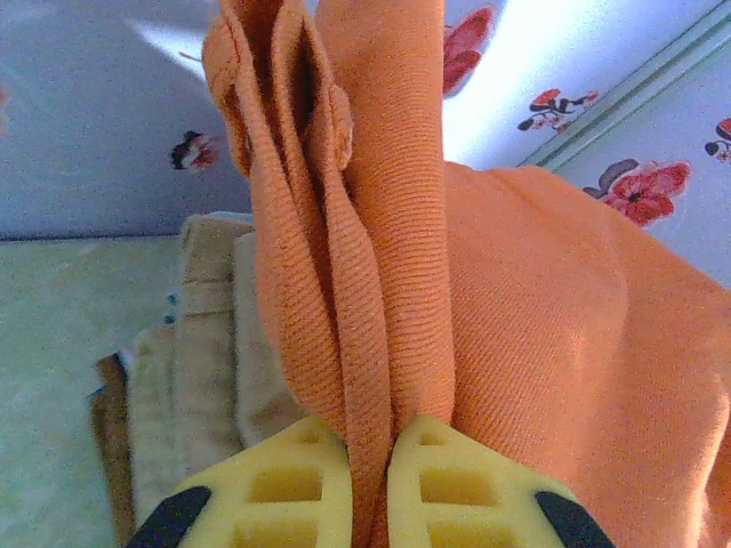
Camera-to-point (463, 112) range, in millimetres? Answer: 440 millimeters.
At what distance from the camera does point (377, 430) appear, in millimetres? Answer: 74 millimeters.
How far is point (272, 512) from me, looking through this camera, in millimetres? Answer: 60 millimeters.
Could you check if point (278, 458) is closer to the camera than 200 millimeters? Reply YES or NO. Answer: YES.
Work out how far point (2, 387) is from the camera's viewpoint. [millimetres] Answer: 285 millimeters.
